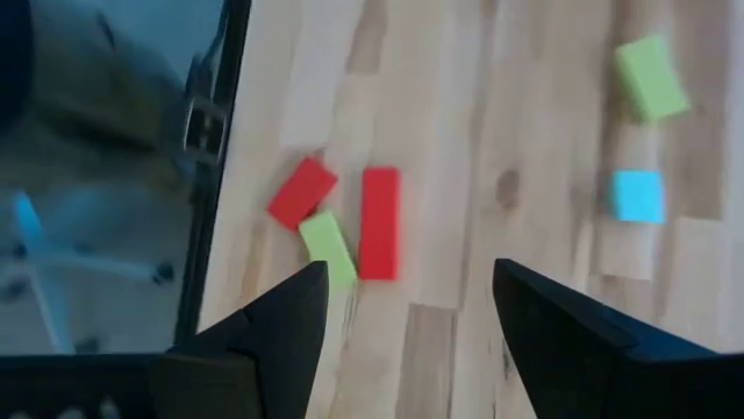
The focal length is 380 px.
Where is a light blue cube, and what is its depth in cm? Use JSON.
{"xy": [638, 194], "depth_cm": 27.1}
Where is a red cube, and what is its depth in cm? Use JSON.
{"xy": [301, 191], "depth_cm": 32.2}
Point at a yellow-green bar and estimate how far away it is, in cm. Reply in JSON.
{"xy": [328, 247], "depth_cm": 31.4}
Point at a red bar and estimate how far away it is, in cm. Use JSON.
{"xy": [380, 224], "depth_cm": 30.8}
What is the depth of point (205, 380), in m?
0.05
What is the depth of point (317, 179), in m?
0.32
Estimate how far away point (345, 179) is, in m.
0.33
